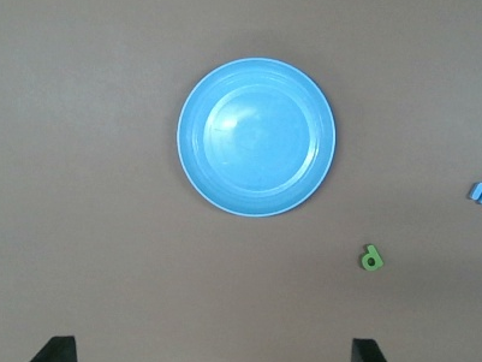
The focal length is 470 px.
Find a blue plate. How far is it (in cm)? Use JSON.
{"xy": [256, 126], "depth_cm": 60.5}
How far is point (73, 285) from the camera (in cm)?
64.1
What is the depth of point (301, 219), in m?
0.619
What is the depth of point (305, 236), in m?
0.621
